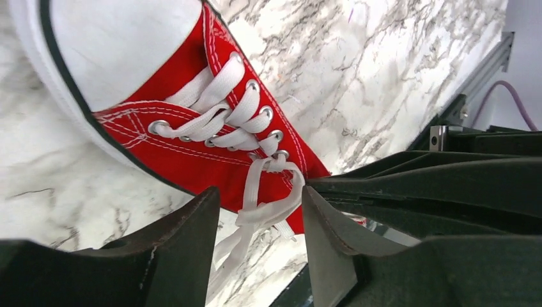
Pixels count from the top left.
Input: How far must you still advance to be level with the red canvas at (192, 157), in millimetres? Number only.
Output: 19
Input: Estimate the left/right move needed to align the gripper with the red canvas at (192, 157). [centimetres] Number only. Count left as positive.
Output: 3.9
